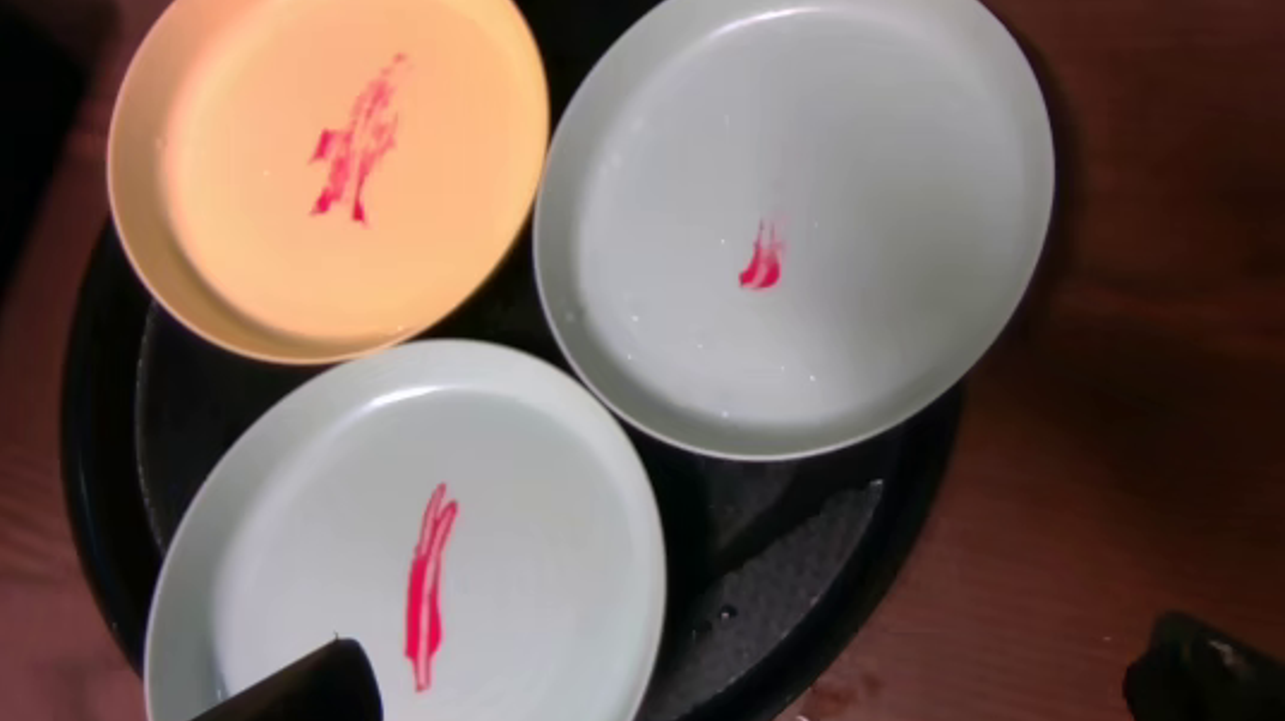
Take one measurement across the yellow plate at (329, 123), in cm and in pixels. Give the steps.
Physical size ≈ 17.7 cm
Edges: (109, 172), (538, 172)
Apparent size = 538 − 109 = 429 px
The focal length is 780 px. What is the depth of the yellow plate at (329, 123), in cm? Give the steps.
Depth = focal length × physical size ÷ apparent size = 780 × 17.7 ÷ 429 = 32.2 cm
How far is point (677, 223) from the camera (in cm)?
29.3
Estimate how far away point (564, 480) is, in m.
0.28
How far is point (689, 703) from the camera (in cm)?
26.7
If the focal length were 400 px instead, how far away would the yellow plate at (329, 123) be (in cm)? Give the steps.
Depth = focal length × physical size ÷ apparent size = 400 × 17.7 ÷ 429 = 16.5 cm
